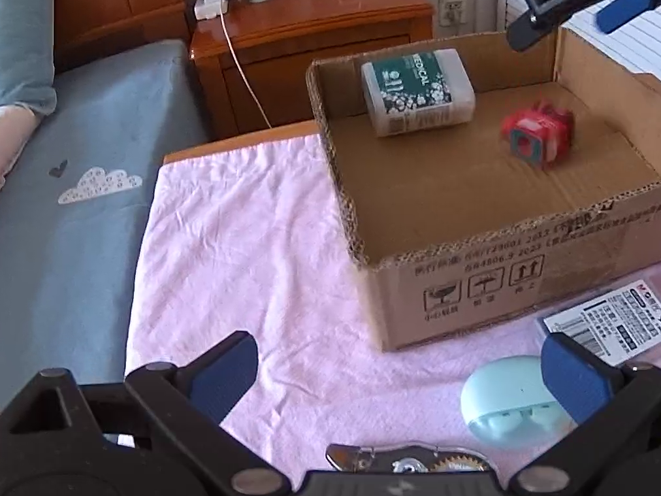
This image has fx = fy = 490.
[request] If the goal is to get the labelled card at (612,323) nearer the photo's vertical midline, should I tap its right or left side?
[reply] Right.
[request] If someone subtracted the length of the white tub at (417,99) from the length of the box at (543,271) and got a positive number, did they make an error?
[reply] No.
